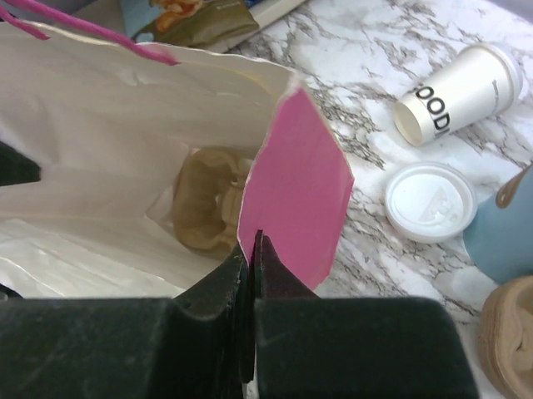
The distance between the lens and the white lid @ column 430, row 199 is 0.365 m.
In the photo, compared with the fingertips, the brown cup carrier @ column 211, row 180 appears higher.
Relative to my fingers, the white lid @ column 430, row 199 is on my right.
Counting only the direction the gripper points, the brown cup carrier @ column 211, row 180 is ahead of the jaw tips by 0.152 m.
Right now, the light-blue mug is 0.275 m from the gripper tips.
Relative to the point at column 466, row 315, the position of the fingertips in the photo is higher.
